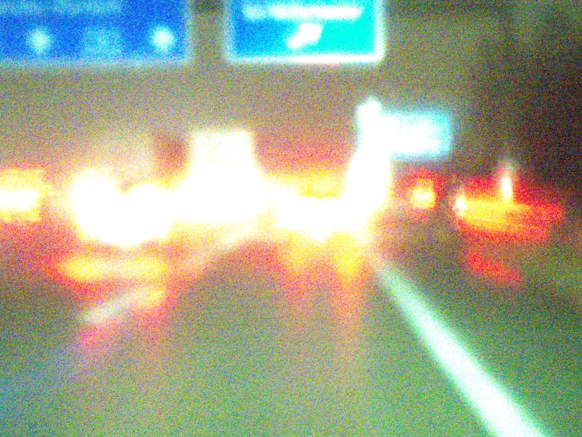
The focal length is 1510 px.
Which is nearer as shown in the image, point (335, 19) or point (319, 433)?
point (319, 433)

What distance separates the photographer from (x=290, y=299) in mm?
46370

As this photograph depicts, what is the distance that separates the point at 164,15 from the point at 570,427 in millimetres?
37480

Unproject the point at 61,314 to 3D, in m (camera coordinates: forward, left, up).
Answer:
(46.29, 6.99, -2.92)

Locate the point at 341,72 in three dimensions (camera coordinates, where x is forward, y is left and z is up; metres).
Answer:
(45.97, -1.54, 4.42)

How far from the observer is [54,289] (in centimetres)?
4655

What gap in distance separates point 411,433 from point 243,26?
123ft

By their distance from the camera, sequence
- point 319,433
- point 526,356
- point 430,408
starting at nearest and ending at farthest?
1. point 319,433
2. point 430,408
3. point 526,356

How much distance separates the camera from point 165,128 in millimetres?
46286

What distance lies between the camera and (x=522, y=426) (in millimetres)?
9853

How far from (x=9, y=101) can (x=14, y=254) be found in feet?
15.3

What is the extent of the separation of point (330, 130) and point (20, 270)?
34.3 ft

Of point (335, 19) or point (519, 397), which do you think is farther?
point (335, 19)

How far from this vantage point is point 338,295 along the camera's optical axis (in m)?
46.3

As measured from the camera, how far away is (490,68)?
4581 centimetres

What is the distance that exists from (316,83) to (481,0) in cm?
569

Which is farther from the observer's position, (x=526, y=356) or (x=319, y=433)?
(x=526, y=356)

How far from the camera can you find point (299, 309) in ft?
152

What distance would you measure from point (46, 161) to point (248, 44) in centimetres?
712

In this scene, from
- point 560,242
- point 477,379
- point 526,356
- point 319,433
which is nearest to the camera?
point 319,433

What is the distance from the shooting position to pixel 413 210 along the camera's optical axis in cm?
4604

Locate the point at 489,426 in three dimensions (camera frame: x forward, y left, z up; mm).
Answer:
(9730, -1281, -1331)

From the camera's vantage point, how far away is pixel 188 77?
151ft
